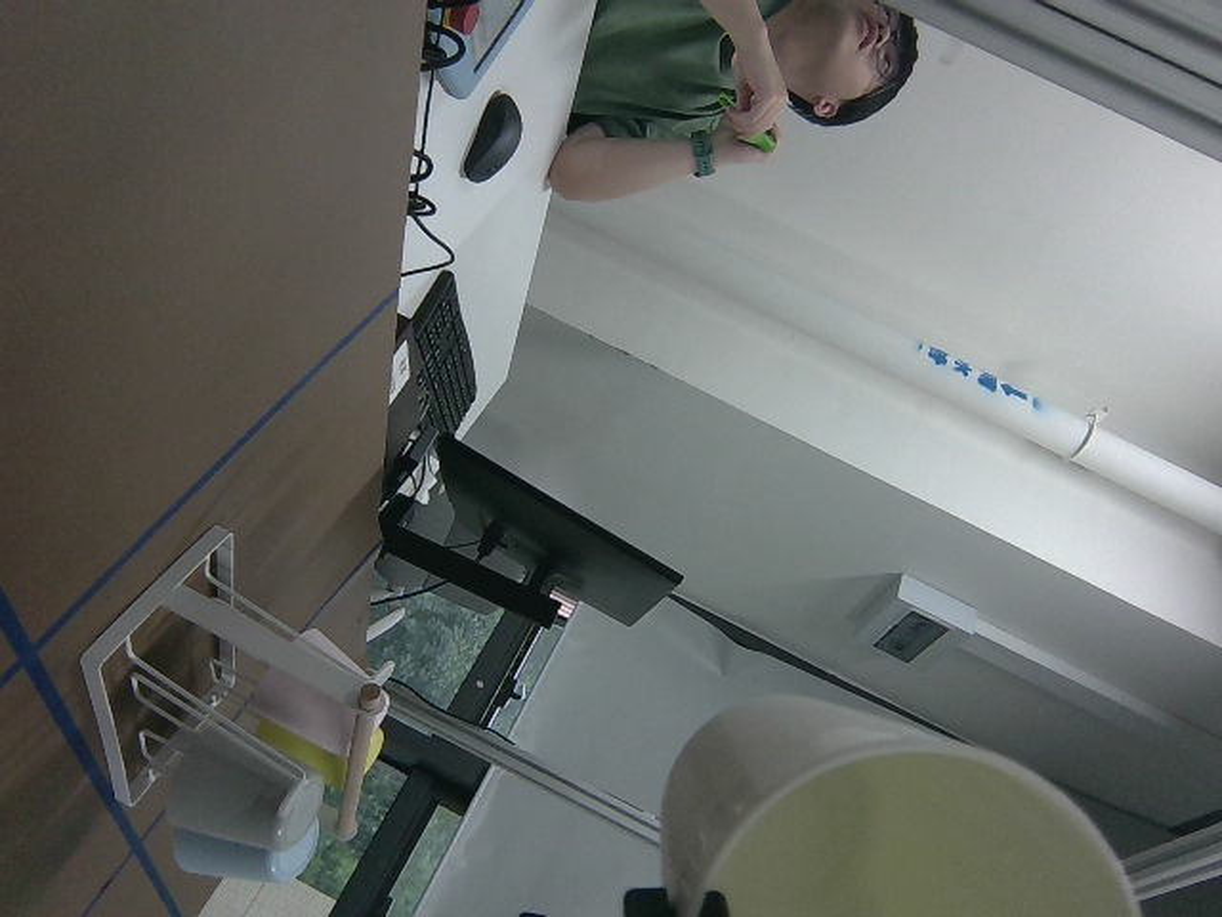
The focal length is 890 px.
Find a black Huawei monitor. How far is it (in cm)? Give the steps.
Position in the image: (569, 554)
Edges: (443, 483), (649, 607)
Apparent span = √((649 - 443)² + (607 - 483)²) = 240 px
Physical span ≈ 31.1 cm
Depth = focal length · physical span / apparent span = 890 · 31.1 / 240 = 115.3 cm
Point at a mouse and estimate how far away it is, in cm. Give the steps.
Position in the image: (499, 132)
Edges: (474, 182), (513, 103)
Apparent span = √((513 - 474)² + (182 - 103)²) = 88 px
Physical span ≈ 10.2 cm
Depth = focal length · physical span / apparent span = 890 · 10.2 / 88 = 103.2 cm
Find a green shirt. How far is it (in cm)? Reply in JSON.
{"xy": [655, 67], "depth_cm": 136.0}
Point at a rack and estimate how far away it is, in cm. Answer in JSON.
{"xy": [184, 600], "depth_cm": 60.2}
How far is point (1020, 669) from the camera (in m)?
2.60
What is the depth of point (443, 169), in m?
1.01
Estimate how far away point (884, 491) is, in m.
2.38
